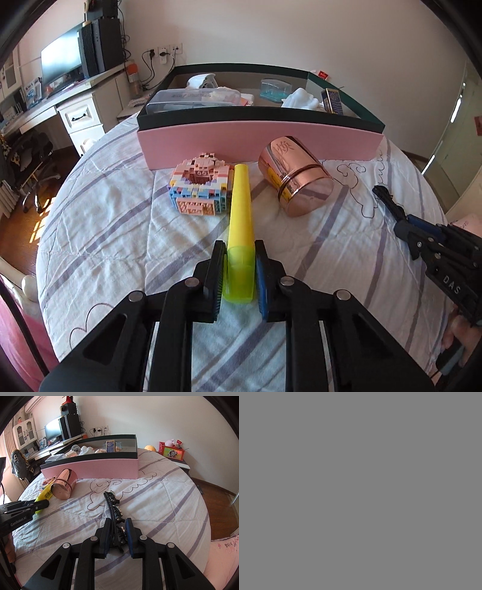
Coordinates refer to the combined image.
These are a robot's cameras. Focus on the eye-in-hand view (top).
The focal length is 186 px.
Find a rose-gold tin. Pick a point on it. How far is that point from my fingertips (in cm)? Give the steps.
Where the fingertips would meet: at (236, 247), depth: about 13.1 cm
Rose-gold tin: at (297, 178), depth: about 12.1 cm
Forward = object depth - fingertip depth = 12.1 - 13.1 = -1.0 cm
Right of the fingertips: about 4.1 cm
Down from the fingertips: about -4.8 cm
Total distance = sqrt(forward^2 + right^2 + down^2) = sqrt((-1.0)^2 + 4.1^2 + (-4.8)^2) = 6.4 cm
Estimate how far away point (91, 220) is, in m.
0.125
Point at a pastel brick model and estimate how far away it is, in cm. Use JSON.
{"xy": [200, 188], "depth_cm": 13.0}
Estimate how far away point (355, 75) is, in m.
1.047
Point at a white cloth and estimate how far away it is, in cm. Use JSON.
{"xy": [301, 99], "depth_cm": 16.3}
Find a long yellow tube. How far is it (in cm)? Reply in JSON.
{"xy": [240, 207], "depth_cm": 12.2}
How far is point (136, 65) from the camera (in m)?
0.908
